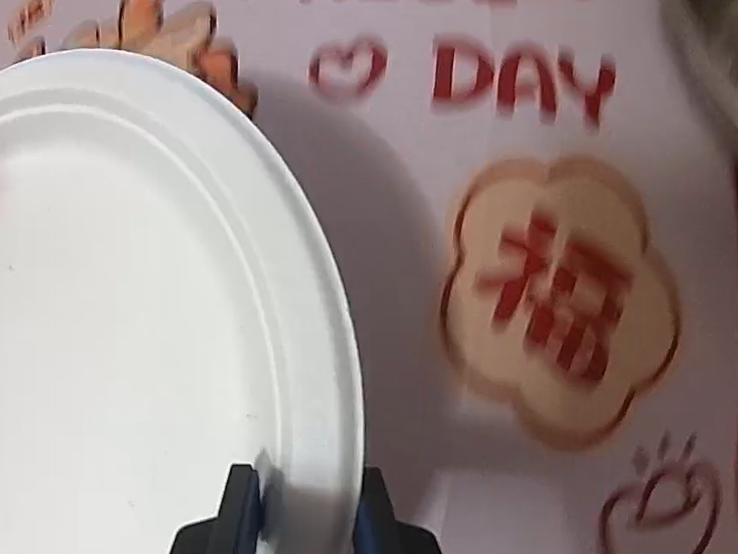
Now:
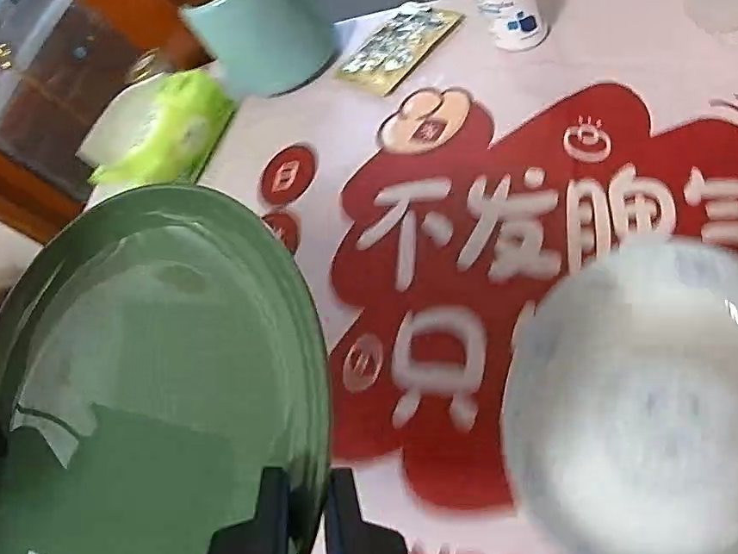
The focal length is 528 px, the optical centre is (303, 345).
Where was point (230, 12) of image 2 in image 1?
out of view
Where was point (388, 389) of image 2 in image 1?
out of view
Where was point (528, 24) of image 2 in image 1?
out of view
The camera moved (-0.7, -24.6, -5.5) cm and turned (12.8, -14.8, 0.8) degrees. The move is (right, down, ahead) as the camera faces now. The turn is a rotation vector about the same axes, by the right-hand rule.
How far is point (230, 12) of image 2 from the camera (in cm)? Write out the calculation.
Same point in image 1: out of view, so can't triangulate
Estimated depth: about 37.7 cm
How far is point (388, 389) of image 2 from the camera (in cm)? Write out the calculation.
Same point in image 1: out of view, so can't triangulate
Estimated depth: about 31.7 cm
